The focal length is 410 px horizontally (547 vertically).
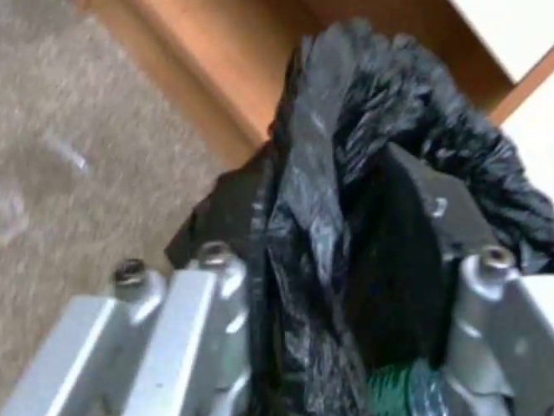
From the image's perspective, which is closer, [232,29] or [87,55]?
[87,55]

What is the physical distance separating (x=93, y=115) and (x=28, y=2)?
0.383 ft

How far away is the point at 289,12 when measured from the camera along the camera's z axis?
61.3cm

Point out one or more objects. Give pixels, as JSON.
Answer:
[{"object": "crumpled black liner", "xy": [355, 126]}]

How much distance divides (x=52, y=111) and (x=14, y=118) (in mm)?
32

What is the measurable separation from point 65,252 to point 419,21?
0.534 m

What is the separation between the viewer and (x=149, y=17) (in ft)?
1.433

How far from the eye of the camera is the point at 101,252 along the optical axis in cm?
35.9

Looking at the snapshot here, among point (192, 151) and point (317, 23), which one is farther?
point (317, 23)

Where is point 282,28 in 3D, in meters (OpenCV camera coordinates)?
(0.009, -0.192, 0.574)

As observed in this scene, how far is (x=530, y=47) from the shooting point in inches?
12.05

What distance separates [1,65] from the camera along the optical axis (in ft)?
1.252

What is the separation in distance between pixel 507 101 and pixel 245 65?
28.2 centimetres

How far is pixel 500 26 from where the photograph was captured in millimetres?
308

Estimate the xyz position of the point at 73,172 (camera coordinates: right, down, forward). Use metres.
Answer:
(-0.182, -0.024, 0.378)

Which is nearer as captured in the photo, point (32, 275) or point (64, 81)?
point (32, 275)

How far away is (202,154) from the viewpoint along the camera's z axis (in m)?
0.476

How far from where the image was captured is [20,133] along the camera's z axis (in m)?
0.365
